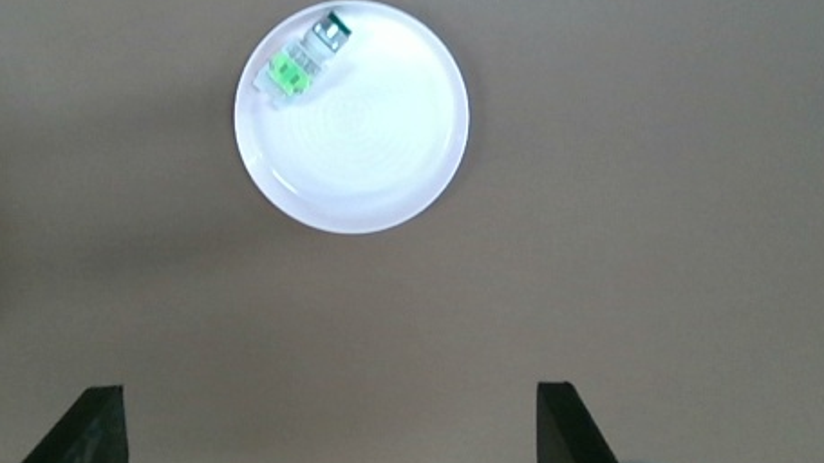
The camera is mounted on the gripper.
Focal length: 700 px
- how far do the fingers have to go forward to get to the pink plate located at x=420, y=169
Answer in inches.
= 16.1
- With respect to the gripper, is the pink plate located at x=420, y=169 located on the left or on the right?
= right
